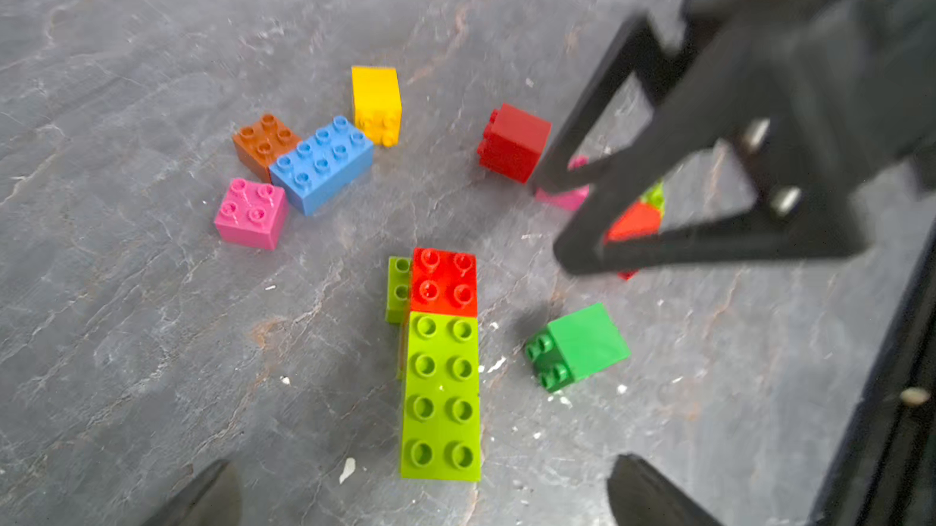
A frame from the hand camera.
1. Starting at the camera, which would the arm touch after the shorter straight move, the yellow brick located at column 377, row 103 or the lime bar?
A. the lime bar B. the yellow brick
A
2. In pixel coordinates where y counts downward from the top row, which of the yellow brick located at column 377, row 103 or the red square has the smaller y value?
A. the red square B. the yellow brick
B
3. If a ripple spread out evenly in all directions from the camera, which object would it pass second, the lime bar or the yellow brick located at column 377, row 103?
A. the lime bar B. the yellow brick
B
